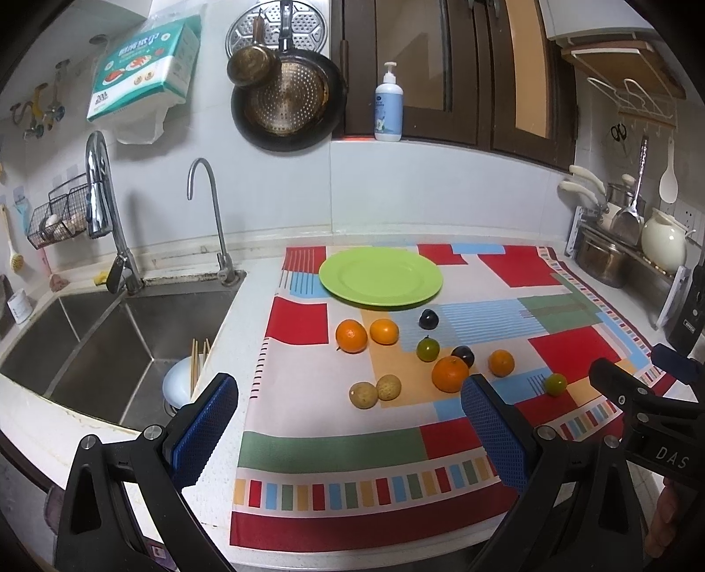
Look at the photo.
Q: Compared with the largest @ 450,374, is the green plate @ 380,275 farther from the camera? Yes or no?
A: Yes.
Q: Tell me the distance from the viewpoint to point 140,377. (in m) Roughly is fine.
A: 0.50m.
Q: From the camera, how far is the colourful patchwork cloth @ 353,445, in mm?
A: 221mm.
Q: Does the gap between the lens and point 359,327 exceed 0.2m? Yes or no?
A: Yes.
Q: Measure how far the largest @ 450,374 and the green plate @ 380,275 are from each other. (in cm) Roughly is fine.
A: 26cm.
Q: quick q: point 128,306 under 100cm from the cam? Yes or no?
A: Yes.
